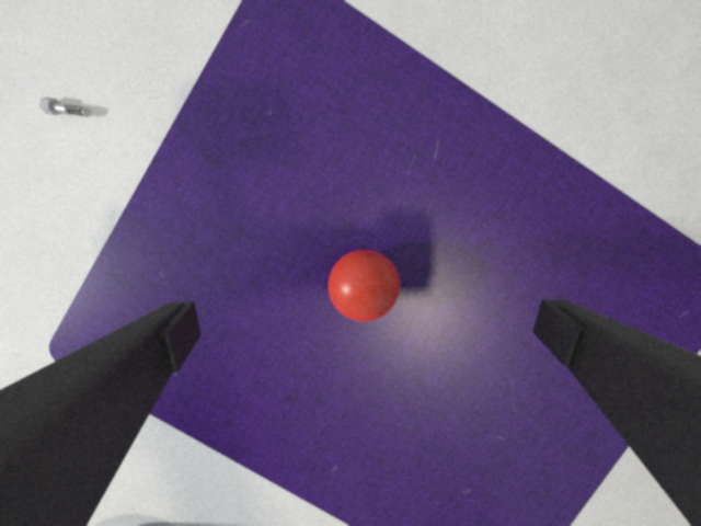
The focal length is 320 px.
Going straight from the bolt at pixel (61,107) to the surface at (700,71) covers 13.9 inches.
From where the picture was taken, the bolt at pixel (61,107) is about 6.7 inches away.
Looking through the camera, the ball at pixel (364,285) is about 5.9 inches away.
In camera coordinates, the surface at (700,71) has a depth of 7.1 inches.
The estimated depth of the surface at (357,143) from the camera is 7.1 inches.
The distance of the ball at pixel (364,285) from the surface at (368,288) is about 0.1 inches.
